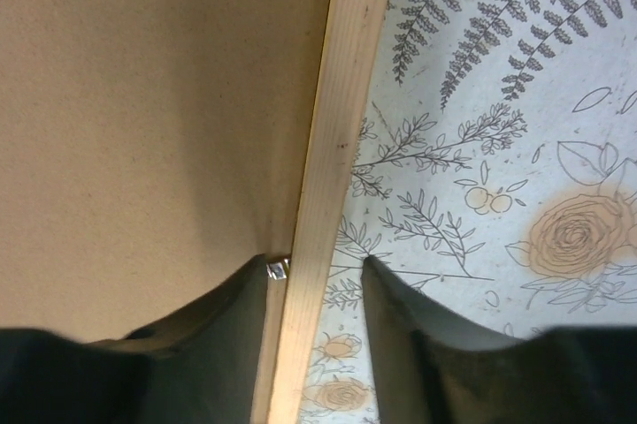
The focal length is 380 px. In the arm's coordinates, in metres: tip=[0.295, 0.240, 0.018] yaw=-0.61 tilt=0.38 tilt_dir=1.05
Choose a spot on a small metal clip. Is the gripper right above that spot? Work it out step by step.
Small metal clip: pixel (277, 267)
Going straight down, the gripper lands at: (314, 256)
Error right in the image: about -0.016 m
Error up in the image: about -0.008 m
Image right, in the arm's axes = (cos(yaw), sin(yaw)) = (cos(-0.61), sin(-0.61)) = (0.820, -0.573)
Image up, in the arm's axes = (-sin(yaw), cos(yaw)) = (0.573, 0.820)
Move = error right * image right + error up * image up = -0.016 * (0.820, -0.573) + (-0.008) * (0.573, 0.820) = (-0.018, 0.003) m
Goal = tip + move = (0.295, 0.240) + (-0.018, 0.003) = (0.277, 0.243) m
Distance to move = sqrt((-0.018)^2 + 0.003^2) = 0.018 m
Lined up (within 0.02 m)? 0.018 < 0.02, so yes
